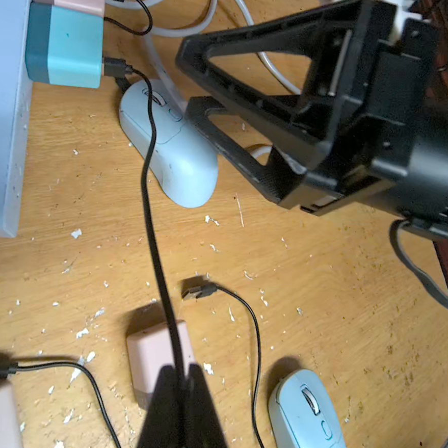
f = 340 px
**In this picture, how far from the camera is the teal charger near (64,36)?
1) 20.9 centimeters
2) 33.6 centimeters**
1

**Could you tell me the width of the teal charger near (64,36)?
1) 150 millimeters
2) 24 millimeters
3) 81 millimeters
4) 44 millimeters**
4

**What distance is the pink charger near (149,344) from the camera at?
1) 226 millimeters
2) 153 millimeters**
1

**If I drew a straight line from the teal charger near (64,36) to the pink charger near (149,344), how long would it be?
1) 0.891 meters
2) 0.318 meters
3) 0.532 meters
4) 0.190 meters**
4

